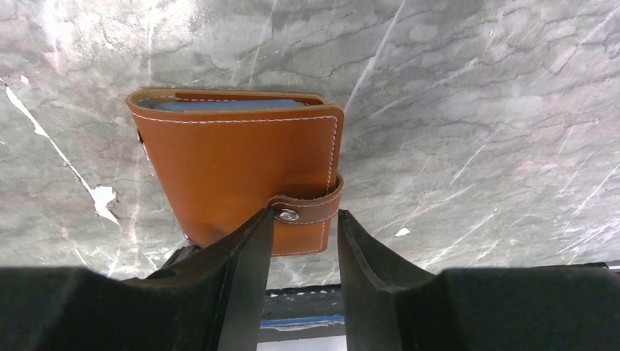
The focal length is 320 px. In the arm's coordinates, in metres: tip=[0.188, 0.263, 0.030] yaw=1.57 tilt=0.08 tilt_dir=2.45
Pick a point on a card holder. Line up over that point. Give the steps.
Card holder: at (242, 146)
Going straight down, the gripper lands at: (303, 213)
Gap right in the image ≈ -0.021 m
Gap up in the image ≈ 0.041 m
Image right, in the arm's axes = (cos(yaw), sin(yaw)) = (cos(1.57), sin(1.57)) = (0.001, 1.000)
Image up, in the arm's axes = (-sin(yaw), cos(yaw)) = (-1.000, 0.001)
Move = gap right × image right + gap up × image up = -0.021 × (0.001, 1.000) + 0.041 × (-1.000, 0.001) = (-0.041, -0.021) m
New position = tip + move = (0.188, 0.263) + (-0.041, -0.021) = (0.147, 0.242) m
Distance to move = √((-0.041)² + (-0.021)²) = 0.046 m
Lined up already (within 0.02 m)? 0.046 ≥ 0.02, so no
